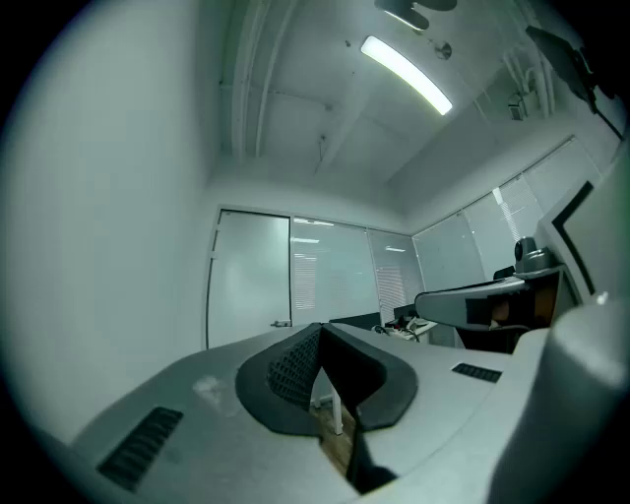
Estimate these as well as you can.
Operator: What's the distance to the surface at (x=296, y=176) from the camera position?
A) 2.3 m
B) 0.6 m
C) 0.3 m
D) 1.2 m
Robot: A
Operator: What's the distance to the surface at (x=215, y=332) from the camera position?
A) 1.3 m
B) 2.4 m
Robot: A
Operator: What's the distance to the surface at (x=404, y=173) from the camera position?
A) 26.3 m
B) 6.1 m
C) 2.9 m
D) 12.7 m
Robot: C
